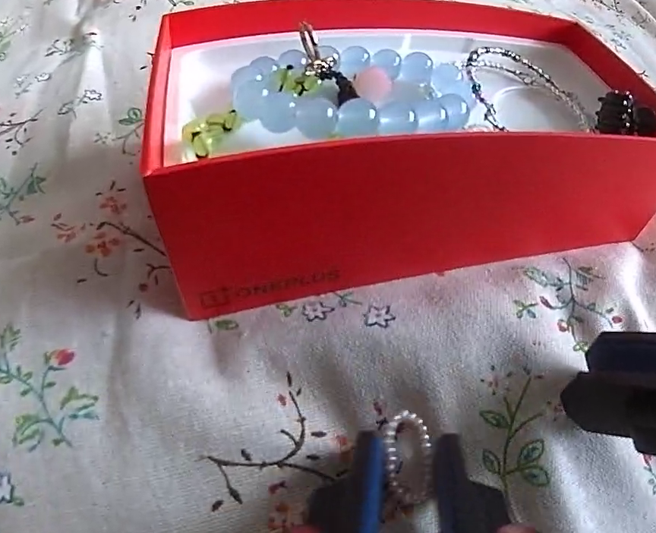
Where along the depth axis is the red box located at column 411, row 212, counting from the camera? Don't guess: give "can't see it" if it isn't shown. 12.1 cm.
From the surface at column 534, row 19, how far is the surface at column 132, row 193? 17.8 cm.
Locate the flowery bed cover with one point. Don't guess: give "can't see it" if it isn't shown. column 47, row 234
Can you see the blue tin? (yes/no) No.
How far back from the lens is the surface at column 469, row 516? 7.7 cm.
